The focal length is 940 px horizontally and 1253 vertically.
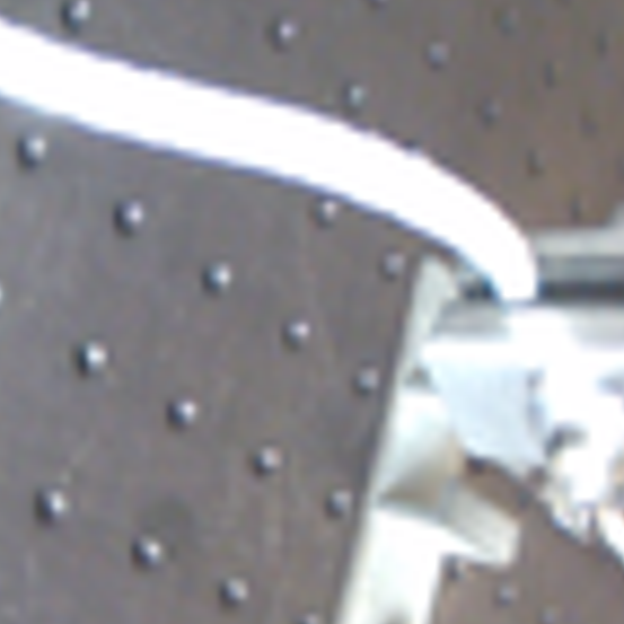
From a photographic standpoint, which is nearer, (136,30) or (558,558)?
(136,30)

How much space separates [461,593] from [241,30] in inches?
5.43

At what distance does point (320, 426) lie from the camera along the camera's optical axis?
23.7 cm

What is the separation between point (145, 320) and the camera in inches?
8.14

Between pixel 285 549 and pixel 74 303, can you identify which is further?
pixel 285 549

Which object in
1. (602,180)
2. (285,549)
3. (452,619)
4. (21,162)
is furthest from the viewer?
(602,180)

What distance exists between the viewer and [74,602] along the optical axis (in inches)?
7.65

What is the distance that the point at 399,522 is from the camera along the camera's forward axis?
249mm

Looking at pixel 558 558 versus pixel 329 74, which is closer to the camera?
pixel 329 74

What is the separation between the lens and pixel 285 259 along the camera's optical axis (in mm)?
232

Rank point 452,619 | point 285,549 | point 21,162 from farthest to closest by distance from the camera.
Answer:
point 452,619 → point 285,549 → point 21,162

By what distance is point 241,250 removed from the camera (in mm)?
224

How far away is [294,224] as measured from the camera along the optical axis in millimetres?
234

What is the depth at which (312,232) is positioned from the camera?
237 mm

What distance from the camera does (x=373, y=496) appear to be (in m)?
0.247

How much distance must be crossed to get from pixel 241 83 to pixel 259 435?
6.4 cm

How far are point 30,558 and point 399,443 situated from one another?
0.347ft

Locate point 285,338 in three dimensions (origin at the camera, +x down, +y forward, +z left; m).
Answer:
(0.005, 0.235, 0.007)

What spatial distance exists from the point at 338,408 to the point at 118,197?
0.240 feet

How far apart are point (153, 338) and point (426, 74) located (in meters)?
0.104

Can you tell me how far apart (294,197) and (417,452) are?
0.064m

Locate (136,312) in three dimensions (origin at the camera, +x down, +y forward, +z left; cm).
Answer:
(0.0, 20.5, 3.9)

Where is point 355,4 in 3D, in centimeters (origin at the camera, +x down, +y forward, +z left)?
(-6.2, 24.8, -1.2)
